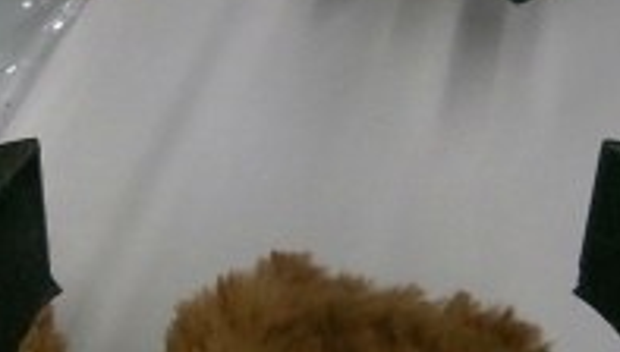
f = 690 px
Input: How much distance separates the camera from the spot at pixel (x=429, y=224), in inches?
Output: 10.9 in
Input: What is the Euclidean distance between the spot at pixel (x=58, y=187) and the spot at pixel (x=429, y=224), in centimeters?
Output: 16.1 cm
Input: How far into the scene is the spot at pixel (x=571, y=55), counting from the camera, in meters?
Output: 0.317 m
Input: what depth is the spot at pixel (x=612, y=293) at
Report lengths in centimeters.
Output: 9.6 cm
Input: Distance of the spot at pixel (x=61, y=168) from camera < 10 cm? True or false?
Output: false
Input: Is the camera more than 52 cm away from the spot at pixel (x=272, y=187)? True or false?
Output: false
